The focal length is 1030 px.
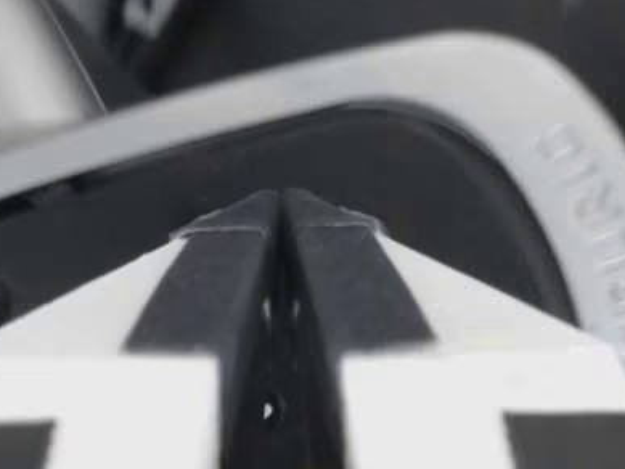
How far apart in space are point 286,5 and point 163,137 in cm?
32.8

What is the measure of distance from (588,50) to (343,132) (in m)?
0.313

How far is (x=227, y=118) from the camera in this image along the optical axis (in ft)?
0.614

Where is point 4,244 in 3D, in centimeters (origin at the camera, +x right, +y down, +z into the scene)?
(-5.5, 0.2, 18.3)

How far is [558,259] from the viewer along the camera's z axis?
0.183 meters

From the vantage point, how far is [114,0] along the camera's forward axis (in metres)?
0.470

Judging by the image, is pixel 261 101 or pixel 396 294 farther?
pixel 261 101

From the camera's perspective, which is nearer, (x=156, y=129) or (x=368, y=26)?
(x=156, y=129)

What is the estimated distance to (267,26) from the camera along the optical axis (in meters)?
0.501

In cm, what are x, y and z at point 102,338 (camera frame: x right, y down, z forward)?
(-1.5, 0.7, 7.3)

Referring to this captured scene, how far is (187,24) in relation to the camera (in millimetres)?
502

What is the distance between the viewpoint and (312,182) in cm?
18.4

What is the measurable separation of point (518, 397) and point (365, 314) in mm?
16

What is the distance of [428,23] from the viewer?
0.484 metres

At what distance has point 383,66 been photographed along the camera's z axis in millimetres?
189

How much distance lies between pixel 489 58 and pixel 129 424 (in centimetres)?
14.2

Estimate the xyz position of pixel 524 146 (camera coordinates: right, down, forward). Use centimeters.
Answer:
(3.8, -1.6, 18.6)

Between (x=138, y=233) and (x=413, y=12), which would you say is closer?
(x=138, y=233)

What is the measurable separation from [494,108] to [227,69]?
0.329 m

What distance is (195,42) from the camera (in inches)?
20.00

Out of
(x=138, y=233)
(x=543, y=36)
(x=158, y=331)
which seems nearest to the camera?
(x=158, y=331)

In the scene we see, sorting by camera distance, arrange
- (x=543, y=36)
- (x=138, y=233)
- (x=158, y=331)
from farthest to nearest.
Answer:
(x=543, y=36)
(x=138, y=233)
(x=158, y=331)

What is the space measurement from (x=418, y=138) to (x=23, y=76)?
0.087m
